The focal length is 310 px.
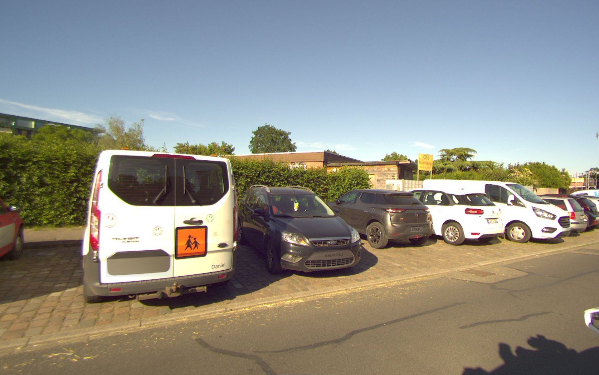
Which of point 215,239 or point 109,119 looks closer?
point 215,239

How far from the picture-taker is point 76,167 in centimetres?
926

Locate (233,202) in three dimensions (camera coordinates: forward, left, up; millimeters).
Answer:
(4402, 980, -169)

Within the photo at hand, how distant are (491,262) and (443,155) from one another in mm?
27988

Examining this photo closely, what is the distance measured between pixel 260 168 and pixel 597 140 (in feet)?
212

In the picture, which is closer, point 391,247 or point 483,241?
point 391,247

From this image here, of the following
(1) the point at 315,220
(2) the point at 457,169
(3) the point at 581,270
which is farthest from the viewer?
(2) the point at 457,169

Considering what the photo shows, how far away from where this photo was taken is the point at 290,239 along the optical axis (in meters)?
5.36

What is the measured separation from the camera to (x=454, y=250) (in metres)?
8.23

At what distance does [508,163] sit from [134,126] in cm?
6114

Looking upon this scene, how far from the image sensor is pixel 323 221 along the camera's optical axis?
5.97 meters

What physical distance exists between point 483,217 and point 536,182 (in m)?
24.2

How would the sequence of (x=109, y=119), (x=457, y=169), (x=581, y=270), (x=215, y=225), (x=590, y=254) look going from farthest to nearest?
(x=109, y=119) → (x=457, y=169) → (x=590, y=254) → (x=581, y=270) → (x=215, y=225)

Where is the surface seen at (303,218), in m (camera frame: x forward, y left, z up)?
(6.01, -0.03, -0.54)

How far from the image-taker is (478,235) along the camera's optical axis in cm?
880

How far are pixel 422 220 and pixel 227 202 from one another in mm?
5902

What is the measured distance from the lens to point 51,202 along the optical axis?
918cm

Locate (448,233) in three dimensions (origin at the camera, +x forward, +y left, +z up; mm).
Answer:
(9207, -4385, -1272)

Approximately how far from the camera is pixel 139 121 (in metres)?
60.0

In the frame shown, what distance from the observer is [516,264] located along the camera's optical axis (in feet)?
22.9

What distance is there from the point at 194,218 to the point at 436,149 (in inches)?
1304

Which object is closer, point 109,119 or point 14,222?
point 14,222

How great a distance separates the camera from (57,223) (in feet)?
30.5
